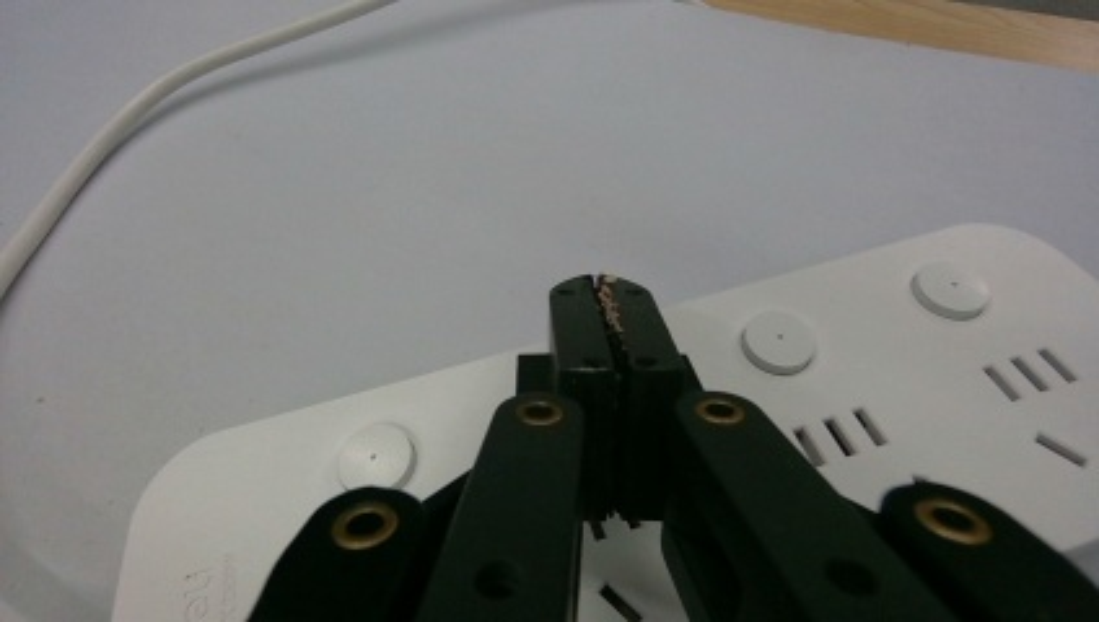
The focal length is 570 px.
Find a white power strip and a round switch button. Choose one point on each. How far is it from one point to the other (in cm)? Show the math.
White power strip: pixel (911, 351), depth: about 11.5 cm
Round switch button: pixel (776, 340), depth: about 11.6 cm
Difference in the image plane: about 2.8 cm
Depth difference = 11.6 - 11.5 = 0.1 cm
Straight-line distance = sqrt(difference in the image plane^2 + depth difference^2) = sqrt(2.8^2 + 0.1^2) = 2.8 cm
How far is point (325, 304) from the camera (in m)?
0.171
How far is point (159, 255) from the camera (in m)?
0.189
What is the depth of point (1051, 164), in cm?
19.2
